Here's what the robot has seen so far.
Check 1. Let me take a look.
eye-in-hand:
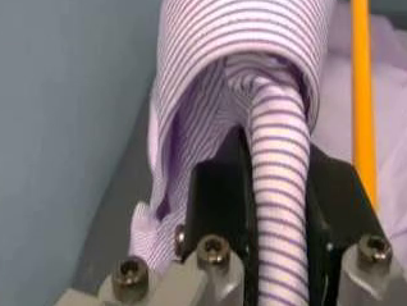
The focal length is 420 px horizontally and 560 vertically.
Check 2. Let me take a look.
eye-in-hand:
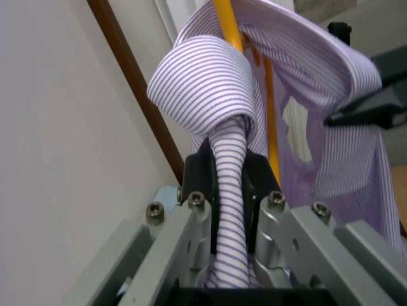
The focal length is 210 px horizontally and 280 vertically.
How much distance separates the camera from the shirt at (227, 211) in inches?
4.2
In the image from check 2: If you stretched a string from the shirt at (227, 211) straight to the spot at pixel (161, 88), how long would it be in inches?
2.7
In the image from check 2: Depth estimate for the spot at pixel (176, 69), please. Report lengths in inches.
4.9
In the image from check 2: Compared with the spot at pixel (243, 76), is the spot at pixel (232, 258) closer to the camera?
yes
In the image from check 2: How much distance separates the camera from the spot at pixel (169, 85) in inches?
5.0
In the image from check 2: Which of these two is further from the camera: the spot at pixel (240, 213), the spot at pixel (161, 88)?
spot at pixel (161, 88)
